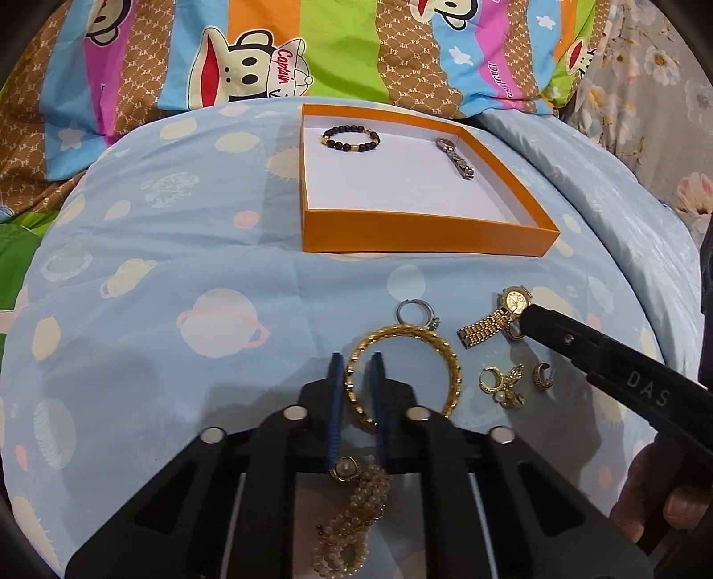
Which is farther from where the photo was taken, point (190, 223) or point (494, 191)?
point (494, 191)

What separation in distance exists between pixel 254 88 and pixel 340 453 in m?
0.475

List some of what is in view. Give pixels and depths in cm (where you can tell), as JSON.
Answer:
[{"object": "silver ring", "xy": [416, 311]}, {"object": "pearl bracelet", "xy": [348, 525]}, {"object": "orange box", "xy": [427, 238], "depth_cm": 17.0}, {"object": "blue planet-print bedcover", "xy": [156, 276], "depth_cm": 13.5}, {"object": "silver watch", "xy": [454, 158], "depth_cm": 27.7}, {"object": "dark beaded bracelet", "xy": [351, 138]}]

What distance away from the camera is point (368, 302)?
0.491 ft

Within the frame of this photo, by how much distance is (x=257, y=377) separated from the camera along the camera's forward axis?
0.384 feet

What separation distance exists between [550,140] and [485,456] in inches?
24.11

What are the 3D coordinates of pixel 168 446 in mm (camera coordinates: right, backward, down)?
(-86, -88, 72)

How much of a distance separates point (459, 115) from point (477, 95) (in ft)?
0.283

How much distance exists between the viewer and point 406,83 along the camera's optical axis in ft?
1.307

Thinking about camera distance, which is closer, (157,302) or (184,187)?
(157,302)

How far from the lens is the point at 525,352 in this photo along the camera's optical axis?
5.72 inches

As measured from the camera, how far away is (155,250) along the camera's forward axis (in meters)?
0.146

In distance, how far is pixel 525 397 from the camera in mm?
128

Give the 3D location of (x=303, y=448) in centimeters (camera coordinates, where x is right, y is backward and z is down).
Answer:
(-1.5, -6.7, 4.5)

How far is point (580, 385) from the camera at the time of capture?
0.136 metres

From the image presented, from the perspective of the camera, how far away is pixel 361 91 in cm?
38.6

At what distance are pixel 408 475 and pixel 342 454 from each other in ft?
0.103

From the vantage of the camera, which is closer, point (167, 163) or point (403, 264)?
point (403, 264)
